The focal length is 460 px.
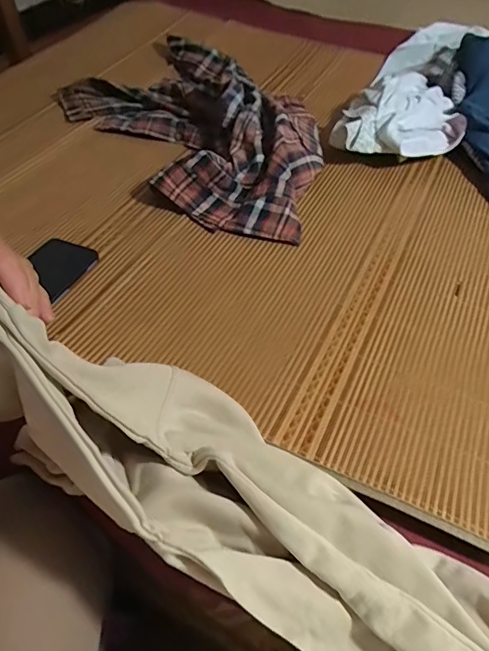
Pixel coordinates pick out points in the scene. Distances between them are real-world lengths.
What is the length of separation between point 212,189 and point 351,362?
12.34 inches

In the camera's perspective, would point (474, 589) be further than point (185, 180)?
No

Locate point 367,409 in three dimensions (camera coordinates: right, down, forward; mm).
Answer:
(124, 84, 465)

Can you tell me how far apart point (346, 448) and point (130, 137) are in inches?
23.72

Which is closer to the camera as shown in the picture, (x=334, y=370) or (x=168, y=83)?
(x=334, y=370)

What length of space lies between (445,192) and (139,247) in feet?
1.55

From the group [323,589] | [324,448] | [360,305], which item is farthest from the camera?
[360,305]

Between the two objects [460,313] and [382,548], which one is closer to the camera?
[382,548]

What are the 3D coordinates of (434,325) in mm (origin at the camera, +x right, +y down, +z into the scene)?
(226, 0, 548)

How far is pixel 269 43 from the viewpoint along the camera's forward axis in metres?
0.99

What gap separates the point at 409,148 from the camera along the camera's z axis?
2.332 feet

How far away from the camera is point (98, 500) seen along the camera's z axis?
1.069 feet

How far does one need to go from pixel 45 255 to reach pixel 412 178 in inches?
22.09

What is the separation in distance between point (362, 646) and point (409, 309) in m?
0.36

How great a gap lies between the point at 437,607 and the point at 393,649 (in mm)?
43

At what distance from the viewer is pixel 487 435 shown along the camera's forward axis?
452 millimetres

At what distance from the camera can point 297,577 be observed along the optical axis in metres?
0.32

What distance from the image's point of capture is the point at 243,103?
2.346ft

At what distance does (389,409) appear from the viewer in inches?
18.42

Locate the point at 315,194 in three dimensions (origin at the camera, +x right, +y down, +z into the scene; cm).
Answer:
(10.7, -19.8, 69.7)

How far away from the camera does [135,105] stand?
788 mm

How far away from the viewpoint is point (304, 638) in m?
0.32

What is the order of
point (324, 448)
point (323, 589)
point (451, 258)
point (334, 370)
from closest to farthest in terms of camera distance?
point (323, 589) → point (324, 448) → point (334, 370) → point (451, 258)
